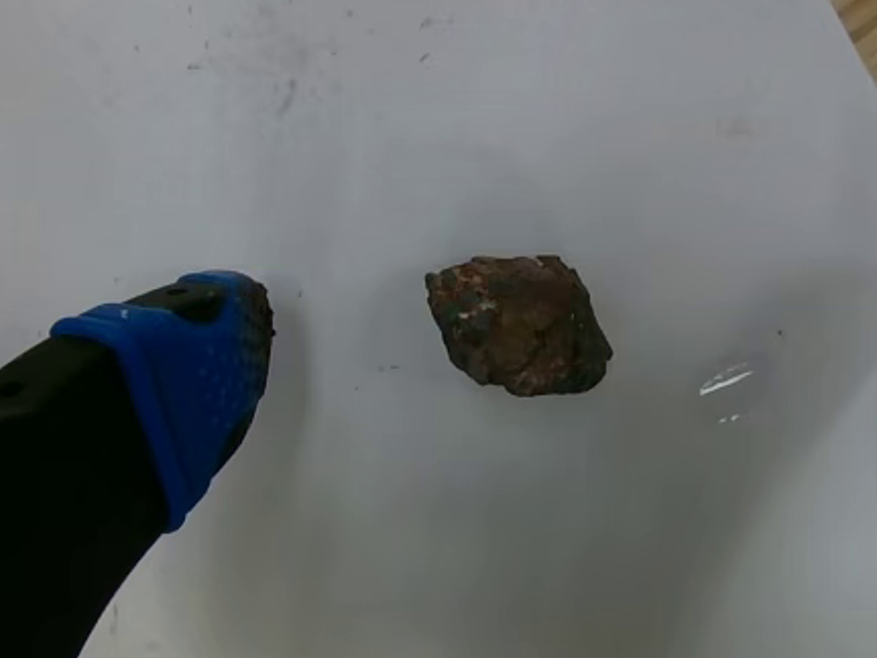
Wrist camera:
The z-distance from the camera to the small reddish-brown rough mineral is 10.5 cm.
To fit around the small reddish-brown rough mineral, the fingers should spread 2.2 cm.
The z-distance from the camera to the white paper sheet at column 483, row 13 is 10.7 cm.
